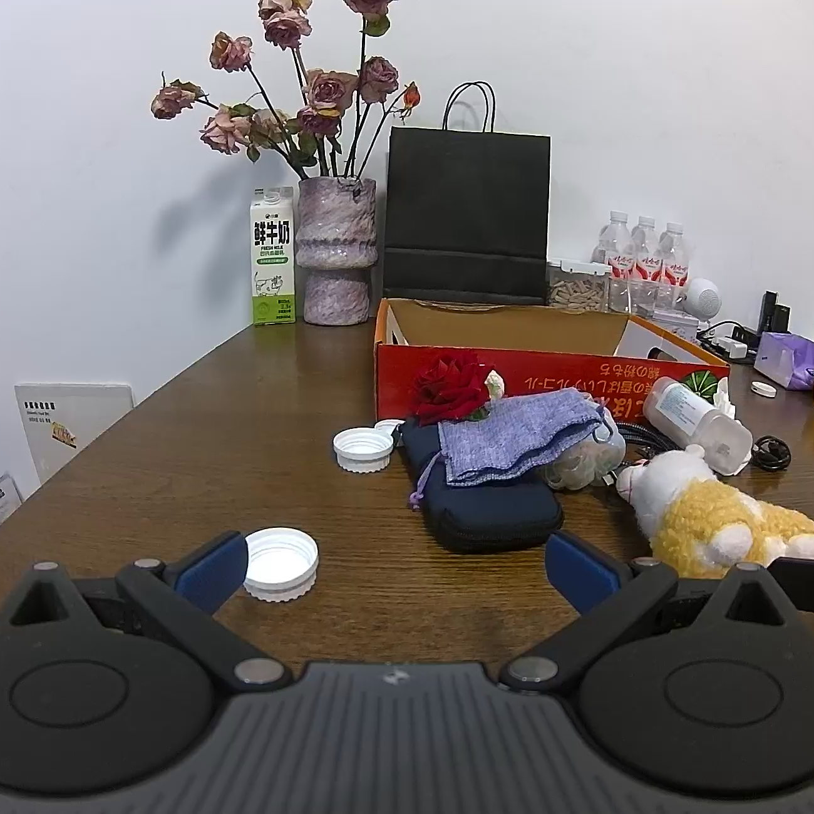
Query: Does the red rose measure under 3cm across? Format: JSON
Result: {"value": false}
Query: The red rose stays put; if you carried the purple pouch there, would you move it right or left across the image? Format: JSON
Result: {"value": "left"}
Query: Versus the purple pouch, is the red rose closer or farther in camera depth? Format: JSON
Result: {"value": "closer"}
